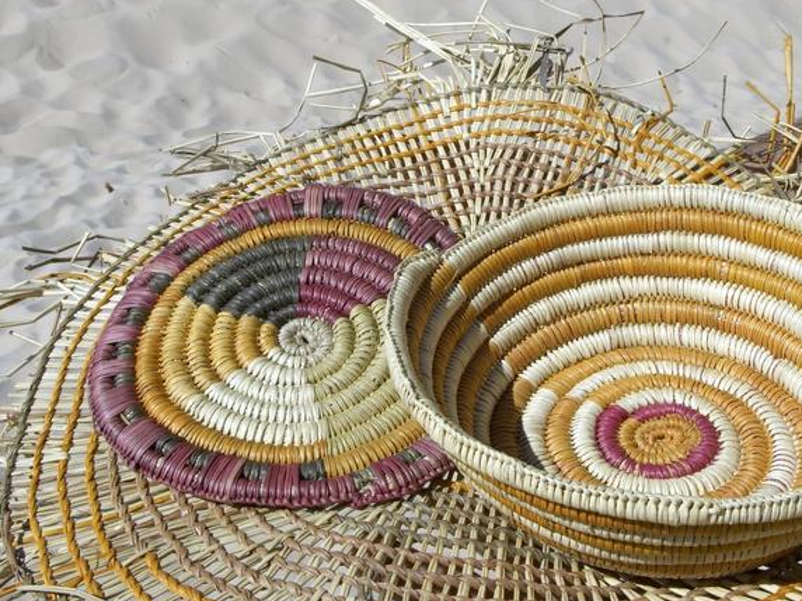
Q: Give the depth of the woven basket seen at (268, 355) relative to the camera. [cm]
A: Approximately 65.4 cm
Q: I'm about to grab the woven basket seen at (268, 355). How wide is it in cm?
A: Approximately 18.0 cm
